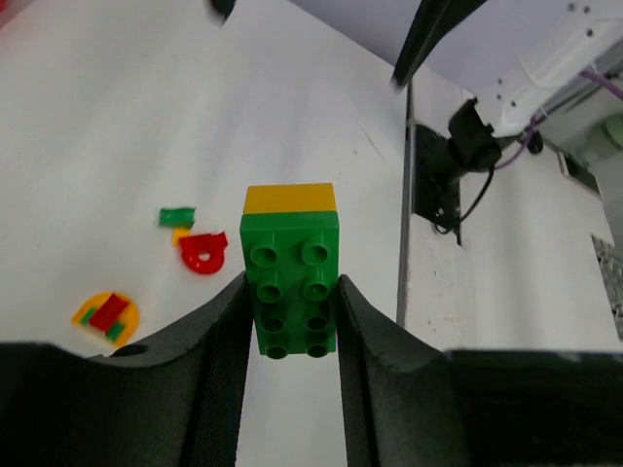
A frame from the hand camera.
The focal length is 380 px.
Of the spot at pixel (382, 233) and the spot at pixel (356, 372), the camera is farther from the spot at pixel (382, 233).
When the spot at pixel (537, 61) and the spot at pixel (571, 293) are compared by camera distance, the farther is the spot at pixel (571, 293).
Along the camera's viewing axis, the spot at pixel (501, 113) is 47.5 centimetres out.
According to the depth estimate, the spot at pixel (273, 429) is 35.6 centimetres from the camera.
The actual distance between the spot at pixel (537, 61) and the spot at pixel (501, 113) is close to 6.8 centimetres.
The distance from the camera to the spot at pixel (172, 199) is 40.6 centimetres.
